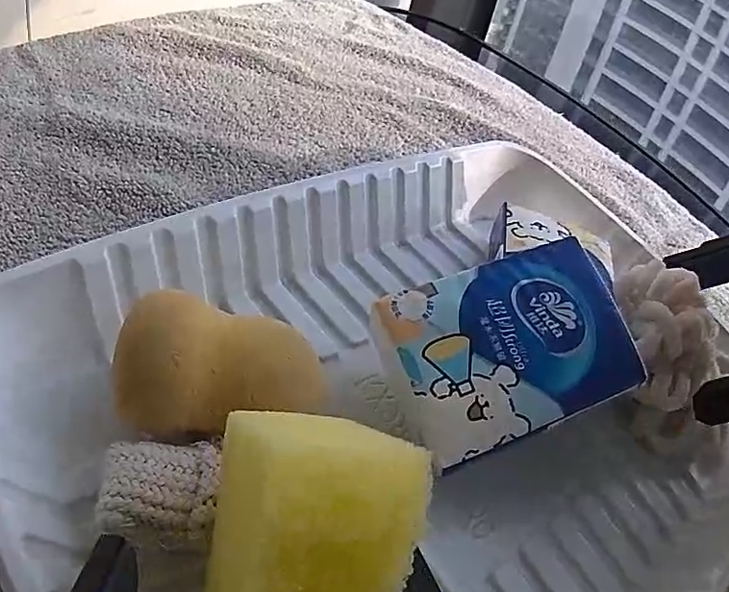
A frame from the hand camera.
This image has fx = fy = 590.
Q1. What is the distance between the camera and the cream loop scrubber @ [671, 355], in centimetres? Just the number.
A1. 18.2

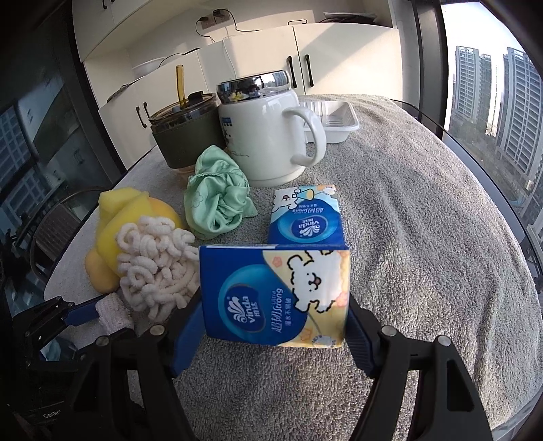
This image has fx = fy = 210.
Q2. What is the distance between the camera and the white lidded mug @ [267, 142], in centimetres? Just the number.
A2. 18.5

